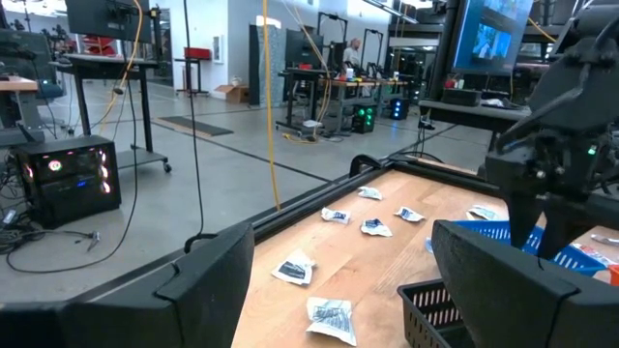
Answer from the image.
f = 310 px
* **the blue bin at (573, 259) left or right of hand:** right
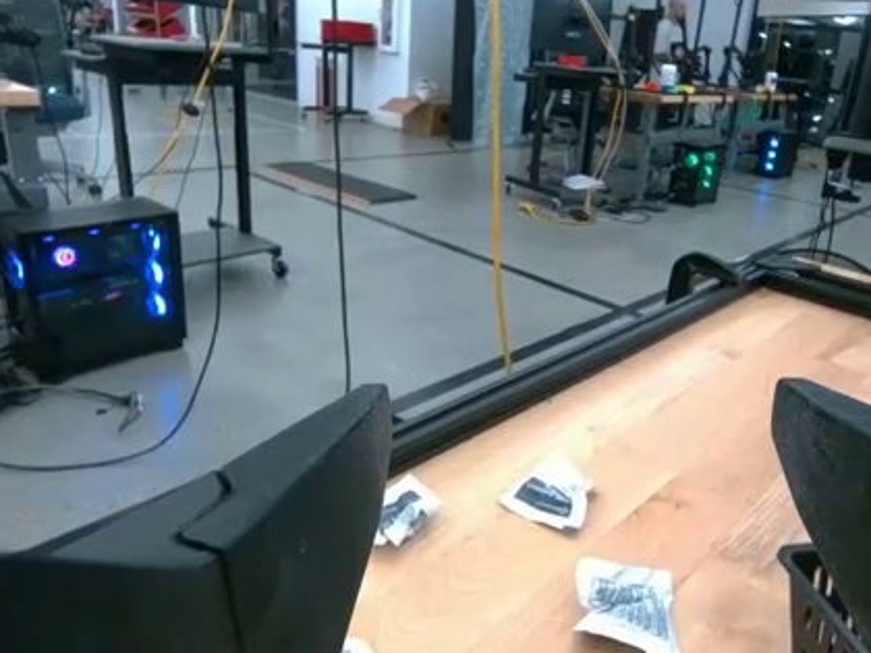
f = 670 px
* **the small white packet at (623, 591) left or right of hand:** right
